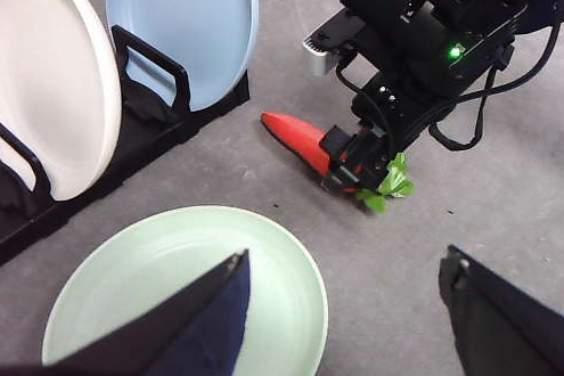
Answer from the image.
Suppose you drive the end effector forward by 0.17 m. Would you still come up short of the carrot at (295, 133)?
Yep.
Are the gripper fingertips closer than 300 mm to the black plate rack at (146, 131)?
Nope.
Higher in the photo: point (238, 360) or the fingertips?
The fingertips.
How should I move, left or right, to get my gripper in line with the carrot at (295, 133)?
Left.
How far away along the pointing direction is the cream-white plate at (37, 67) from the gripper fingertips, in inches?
About 13 in.
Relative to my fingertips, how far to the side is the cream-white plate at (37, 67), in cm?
Left 27 cm.
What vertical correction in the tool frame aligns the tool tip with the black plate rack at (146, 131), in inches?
Down 3 in.
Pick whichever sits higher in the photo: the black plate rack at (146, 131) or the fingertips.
The black plate rack at (146, 131).
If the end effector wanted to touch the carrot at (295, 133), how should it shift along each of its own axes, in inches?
Left 2 in; down 3 in; forward 15 in.
